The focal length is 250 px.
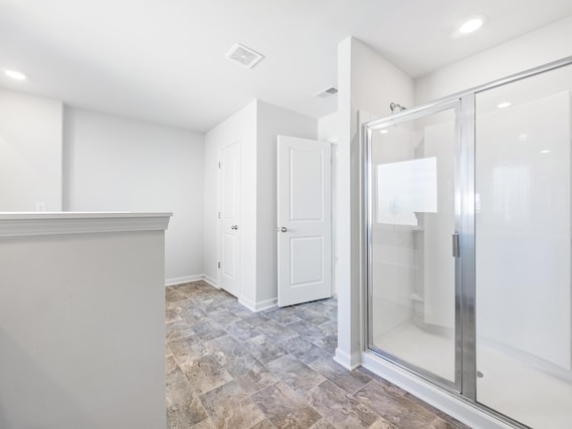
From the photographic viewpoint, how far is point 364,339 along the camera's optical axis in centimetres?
192

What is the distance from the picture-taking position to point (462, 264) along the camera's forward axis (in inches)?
58.8

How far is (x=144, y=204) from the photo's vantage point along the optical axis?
3.75 m

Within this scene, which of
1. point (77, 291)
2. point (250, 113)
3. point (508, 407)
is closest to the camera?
point (77, 291)

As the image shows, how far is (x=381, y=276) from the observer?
6.70 ft

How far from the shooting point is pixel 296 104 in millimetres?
3098

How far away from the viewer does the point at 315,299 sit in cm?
322

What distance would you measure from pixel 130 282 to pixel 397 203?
193cm

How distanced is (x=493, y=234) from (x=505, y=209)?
0.20 m

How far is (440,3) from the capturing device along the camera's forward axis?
157cm

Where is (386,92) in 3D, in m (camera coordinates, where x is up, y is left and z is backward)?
(1.08, -0.90, -2.20)

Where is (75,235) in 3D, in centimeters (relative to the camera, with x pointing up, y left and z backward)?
(-7, 74, -90)

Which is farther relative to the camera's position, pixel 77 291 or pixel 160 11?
pixel 160 11

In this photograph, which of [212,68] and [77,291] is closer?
[77,291]

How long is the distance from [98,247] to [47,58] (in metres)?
2.36

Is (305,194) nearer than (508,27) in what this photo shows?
No

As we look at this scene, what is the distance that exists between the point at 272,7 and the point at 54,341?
2072mm

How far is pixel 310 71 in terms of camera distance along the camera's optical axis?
238cm

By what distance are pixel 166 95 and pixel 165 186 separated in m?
1.48

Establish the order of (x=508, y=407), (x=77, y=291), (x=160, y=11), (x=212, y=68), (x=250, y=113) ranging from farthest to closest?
1. (x=250, y=113)
2. (x=212, y=68)
3. (x=160, y=11)
4. (x=508, y=407)
5. (x=77, y=291)

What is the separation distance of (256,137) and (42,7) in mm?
1860

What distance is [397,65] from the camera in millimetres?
2288

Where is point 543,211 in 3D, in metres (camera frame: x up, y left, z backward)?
(0.02, -1.80, -1.70)
